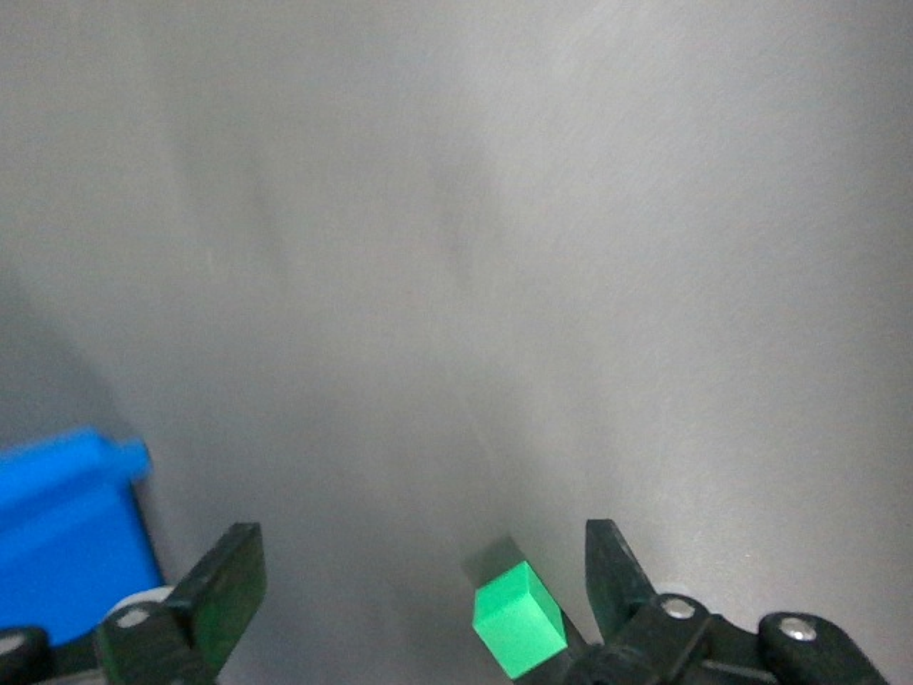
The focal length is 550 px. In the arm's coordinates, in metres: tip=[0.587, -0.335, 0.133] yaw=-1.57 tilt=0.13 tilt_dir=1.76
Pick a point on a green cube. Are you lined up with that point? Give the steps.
Green cube: at (518, 621)
Where the gripper would land: (475, 434)
Offset right in the picture ≈ 0.025 m
Offset up in the picture ≈ -0.075 m
Picture right, in the arm's axes = (cos(yaw), sin(yaw)) = (cos(-1.57), sin(-1.57)) = (0.001, -1.000)
Picture up, in the arm's axes = (-sin(yaw), cos(yaw)) = (1.000, 0.001)
Move = offset right * picture right + offset up * picture up = 0.025 * (0.001, -1.000) + (-0.075) * (1.000, 0.001) = (-0.075, -0.025) m
Target = tip + move = (0.587, -0.335) + (-0.075, -0.025) = (0.512, -0.360) m
Distance to move = sqrt((-0.075)^2 + (-0.025)^2) = 0.079 m
Lined up (within 0.02 m)? 0.079 >= 0.02, so no
